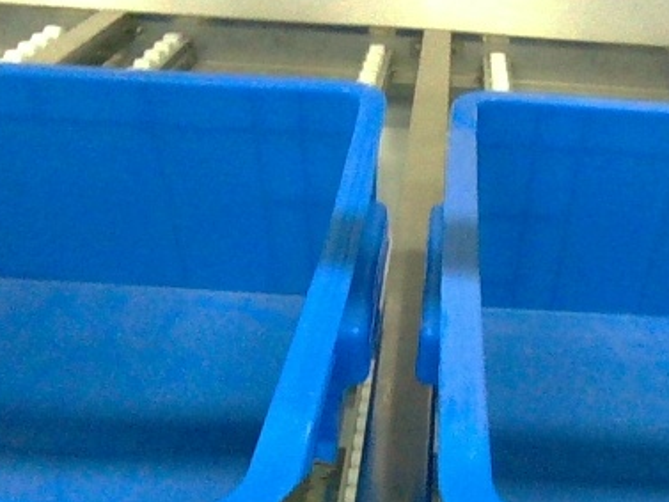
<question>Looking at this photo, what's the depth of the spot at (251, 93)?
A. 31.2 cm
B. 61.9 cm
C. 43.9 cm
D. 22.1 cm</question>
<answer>C</answer>
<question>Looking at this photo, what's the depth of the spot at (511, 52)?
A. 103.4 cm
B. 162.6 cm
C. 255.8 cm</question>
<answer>A</answer>
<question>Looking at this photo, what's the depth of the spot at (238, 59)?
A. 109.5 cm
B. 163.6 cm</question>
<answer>A</answer>
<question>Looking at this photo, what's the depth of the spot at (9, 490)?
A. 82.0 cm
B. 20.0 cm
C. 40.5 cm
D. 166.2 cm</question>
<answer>C</answer>
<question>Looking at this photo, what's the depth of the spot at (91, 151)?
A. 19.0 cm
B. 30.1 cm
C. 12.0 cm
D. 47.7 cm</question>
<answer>D</answer>
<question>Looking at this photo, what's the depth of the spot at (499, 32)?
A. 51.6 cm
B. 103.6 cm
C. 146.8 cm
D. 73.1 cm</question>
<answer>B</answer>
